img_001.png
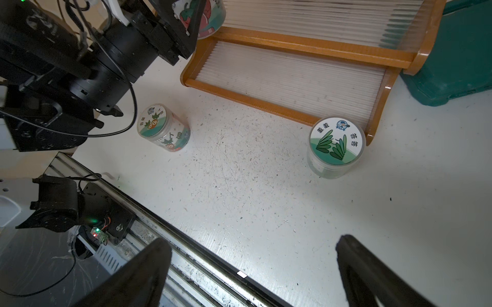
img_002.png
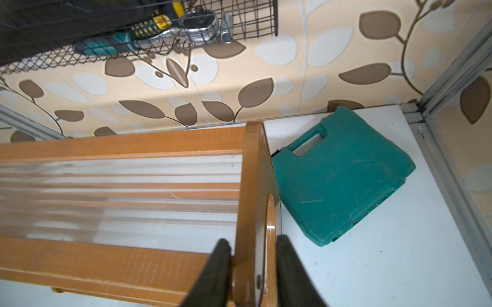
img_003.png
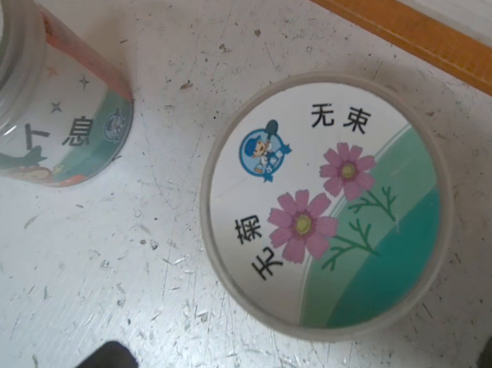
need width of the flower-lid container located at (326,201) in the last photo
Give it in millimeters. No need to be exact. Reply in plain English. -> Probably around 82 mm.
